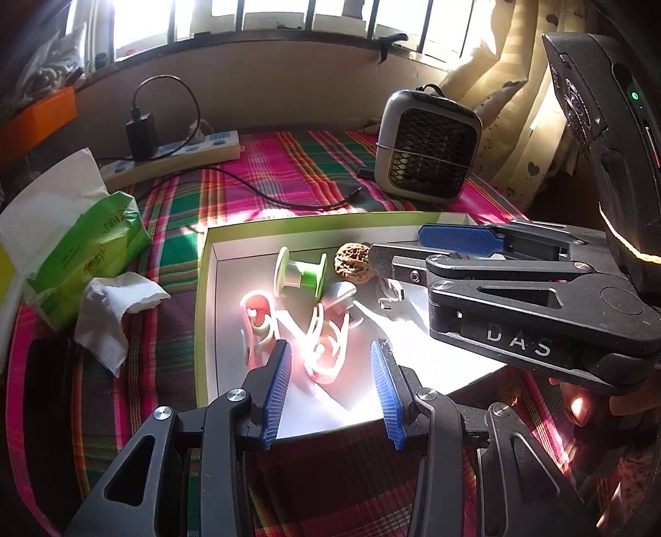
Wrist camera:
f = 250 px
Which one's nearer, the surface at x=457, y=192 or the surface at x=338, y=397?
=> surface at x=338, y=397
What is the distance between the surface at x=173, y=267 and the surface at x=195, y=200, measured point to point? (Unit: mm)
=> 103
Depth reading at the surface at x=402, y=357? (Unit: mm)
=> 159
